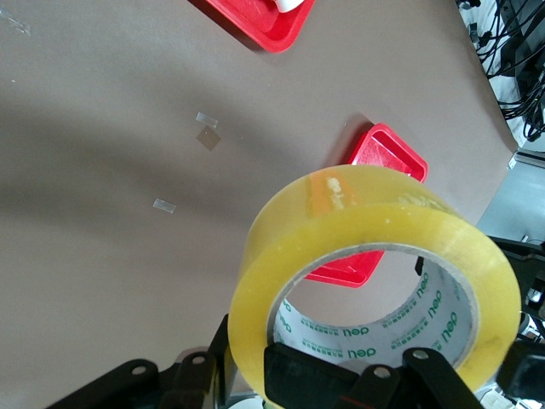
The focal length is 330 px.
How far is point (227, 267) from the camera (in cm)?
57.8
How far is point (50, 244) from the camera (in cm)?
39.8
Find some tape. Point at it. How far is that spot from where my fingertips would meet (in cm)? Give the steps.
Where the fingertips would meet: pixel (254, 333), depth ≈ 16.4 cm
Tape: pixel (339, 212), depth ≈ 10.4 cm
Ahead = object depth - fingertip depth = 10.4 - 16.4 = -6.0 cm
Right of the fingertips ≈ 3.0 cm
Down from the fingertips ≈ -6.1 cm
Straight-line distance = sqrt(ahead^2 + right^2 + down^2) = sqrt((-6.0)^2 + 3.0^2 + (-6.1)^2) = 9.1 cm
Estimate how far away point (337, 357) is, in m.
0.159
